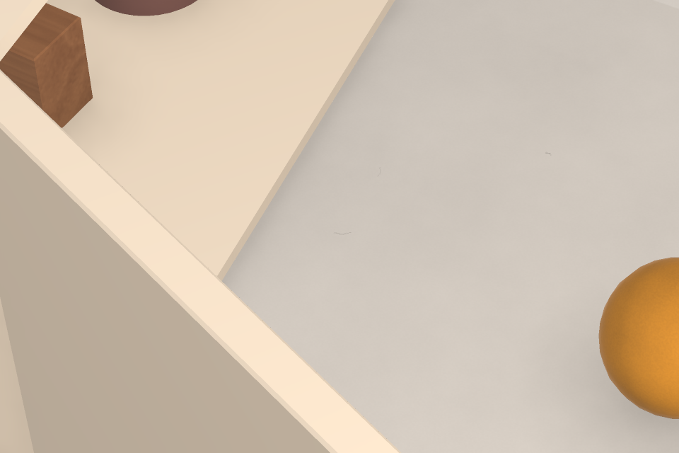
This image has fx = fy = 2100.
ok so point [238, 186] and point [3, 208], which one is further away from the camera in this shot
point [238, 186]
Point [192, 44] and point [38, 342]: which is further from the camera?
point [192, 44]
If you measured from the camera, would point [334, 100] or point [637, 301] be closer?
point [637, 301]
